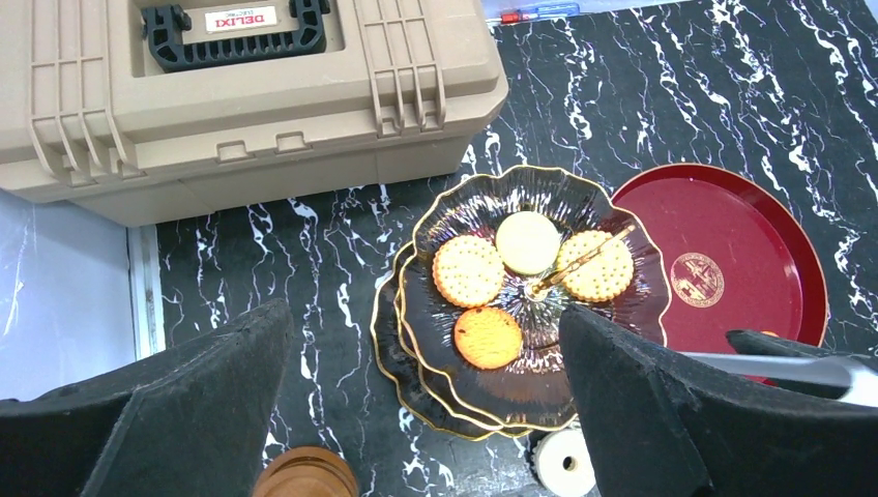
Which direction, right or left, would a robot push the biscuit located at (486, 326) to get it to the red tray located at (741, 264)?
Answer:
right
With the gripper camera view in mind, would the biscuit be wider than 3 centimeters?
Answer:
Yep.
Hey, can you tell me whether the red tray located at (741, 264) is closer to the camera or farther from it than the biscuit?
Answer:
farther
